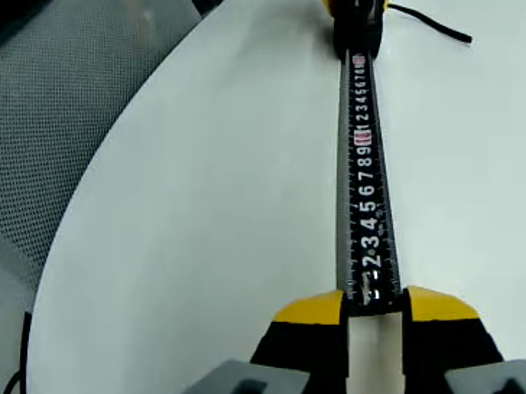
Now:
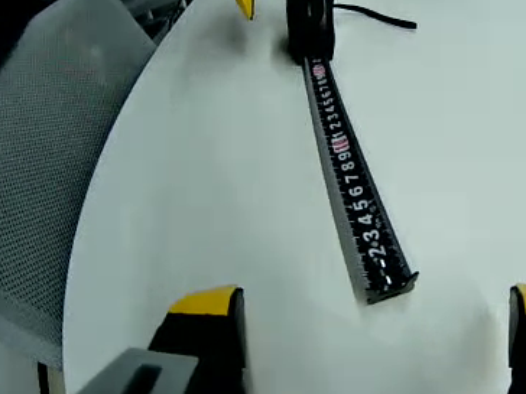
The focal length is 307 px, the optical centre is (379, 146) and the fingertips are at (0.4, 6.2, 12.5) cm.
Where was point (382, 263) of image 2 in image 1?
[374, 274]
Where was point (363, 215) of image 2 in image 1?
[367, 218]
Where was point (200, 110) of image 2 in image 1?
[231, 88]
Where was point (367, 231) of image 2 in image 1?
[367, 236]
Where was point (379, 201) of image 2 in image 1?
[388, 207]
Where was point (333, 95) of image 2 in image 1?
[367, 87]
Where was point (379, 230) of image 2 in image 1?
[380, 237]
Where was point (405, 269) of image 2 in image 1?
[396, 286]
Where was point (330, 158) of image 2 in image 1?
[348, 149]
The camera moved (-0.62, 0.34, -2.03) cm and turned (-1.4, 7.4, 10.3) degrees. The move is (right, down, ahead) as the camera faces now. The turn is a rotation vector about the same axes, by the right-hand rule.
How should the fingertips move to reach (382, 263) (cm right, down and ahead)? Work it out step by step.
Match in image 1: (374, 274)
Lens distortion: too large to triangulate
Depth ≈ 13.8 cm
Right of the camera ≈ 0.1 cm
Down from the camera ≈ 5.6 cm
From the fingertips = (right, down, depth) − fingertips = (0.1, 5.6, 13.8) − (0.4, 6.2, 12.5) = (-0.3, -0.6, 1.3) cm
Is that point where the fingertips would close? maybe
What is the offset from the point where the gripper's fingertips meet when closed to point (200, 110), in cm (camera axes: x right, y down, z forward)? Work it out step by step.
Match in image 1: (231, 88)
Lens distortion: too large to triangulate
Depth ≈ 24.0 cm
Right of the camera ≈ -16.0 cm
Down from the camera ≈ -3.2 cm
From the fingertips = (right, down, depth) − fingertips = (-16.0, -3.2, 24.0) − (0.4, 6.2, 12.5) = (-16.4, -9.4, 11.5) cm
Is that point where the fingertips would close? no
